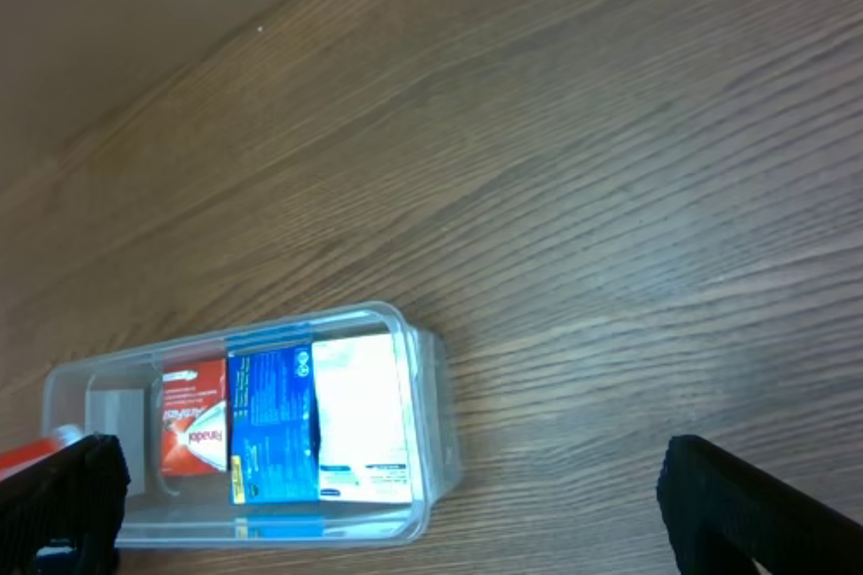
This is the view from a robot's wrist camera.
Operator: If this picture were projected onto a translucent screen, which side would the red box near (194, 409) be on for someone watching from behind it: right or left?
Robot: right
Operator: Left or right: which direction should I push the red box near (194, 409) to close its gap with the photo's centre line?
Robot: right
